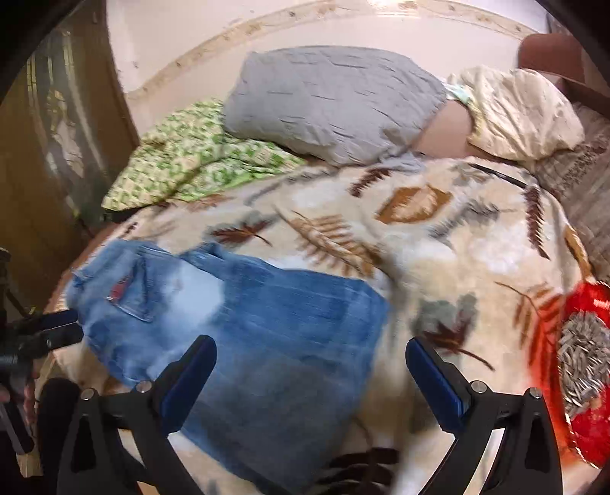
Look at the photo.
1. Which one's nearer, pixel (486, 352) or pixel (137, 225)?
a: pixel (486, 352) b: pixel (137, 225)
a: pixel (486, 352)
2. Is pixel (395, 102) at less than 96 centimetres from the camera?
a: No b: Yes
b: Yes
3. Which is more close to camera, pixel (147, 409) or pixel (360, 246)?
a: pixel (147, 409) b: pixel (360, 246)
a: pixel (147, 409)
